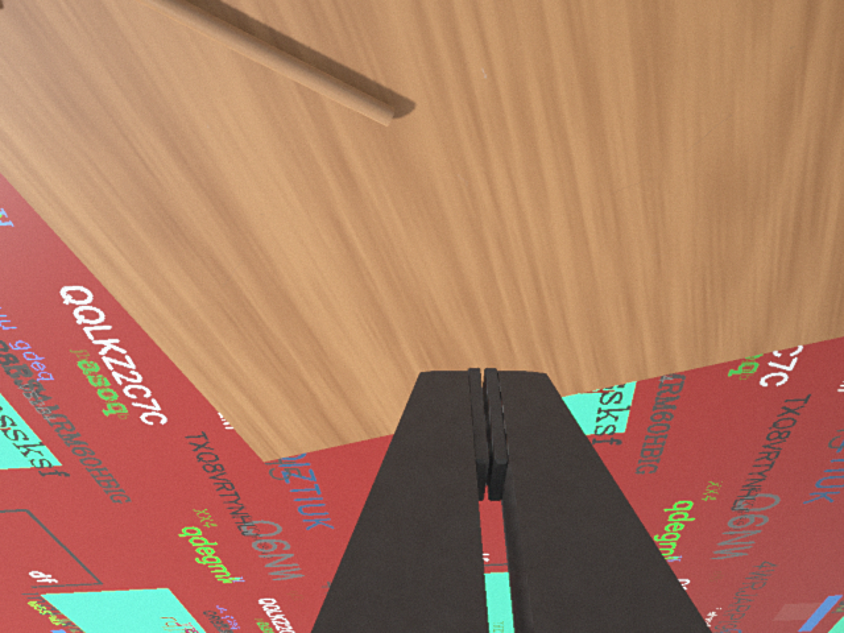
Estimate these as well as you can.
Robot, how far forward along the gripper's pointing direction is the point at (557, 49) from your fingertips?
around 3.9 inches
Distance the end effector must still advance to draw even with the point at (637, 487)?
around 4.2 inches
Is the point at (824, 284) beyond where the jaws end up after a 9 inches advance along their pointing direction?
nope
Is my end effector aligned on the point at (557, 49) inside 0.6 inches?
nope
